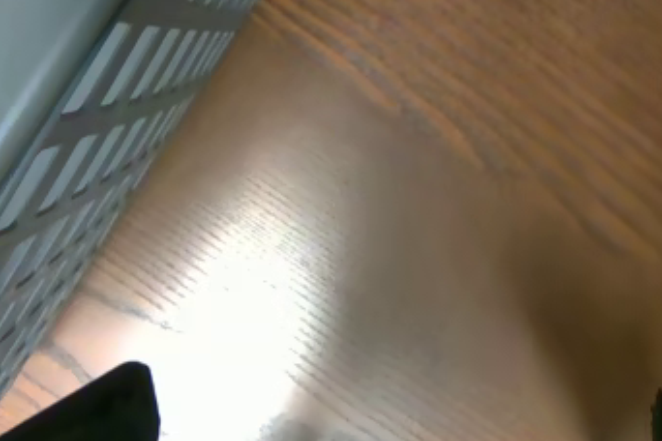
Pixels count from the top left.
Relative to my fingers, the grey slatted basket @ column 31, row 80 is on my left.
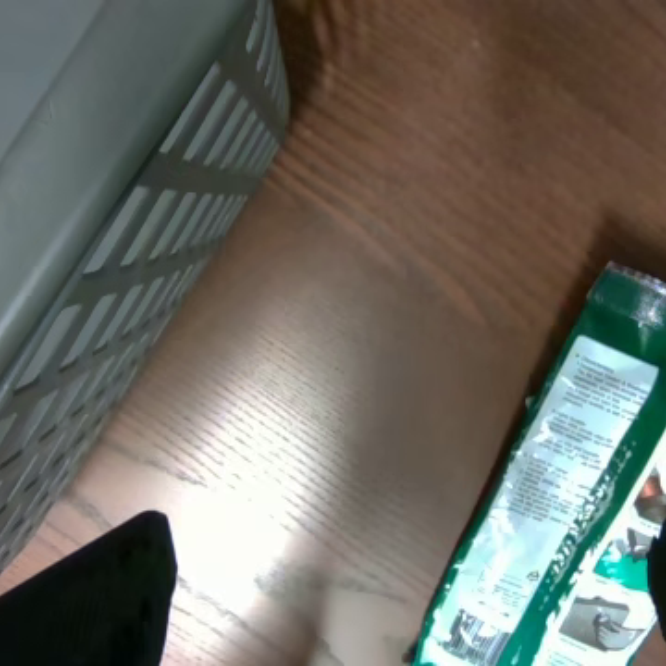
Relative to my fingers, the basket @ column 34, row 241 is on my left.
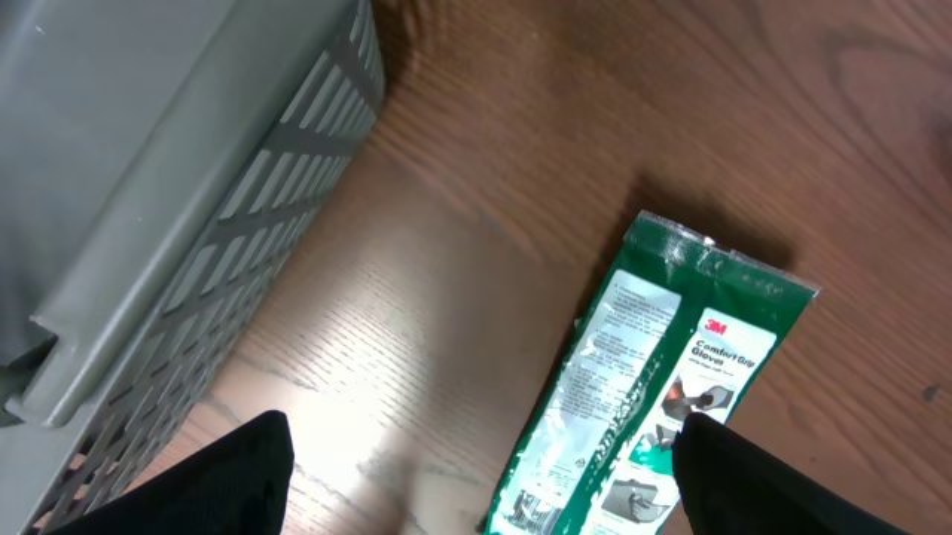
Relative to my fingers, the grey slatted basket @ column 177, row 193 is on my left.
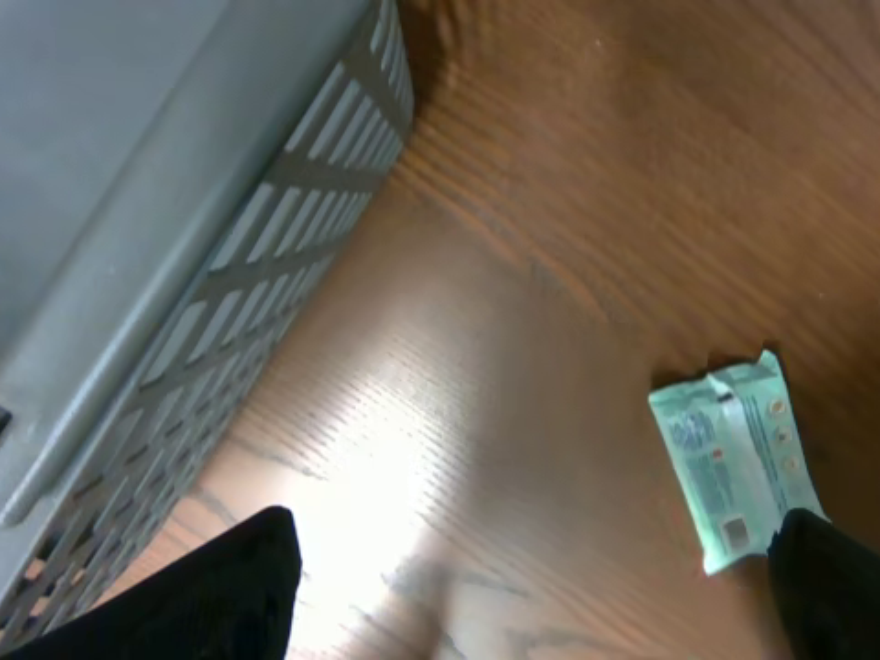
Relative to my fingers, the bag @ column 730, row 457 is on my right.
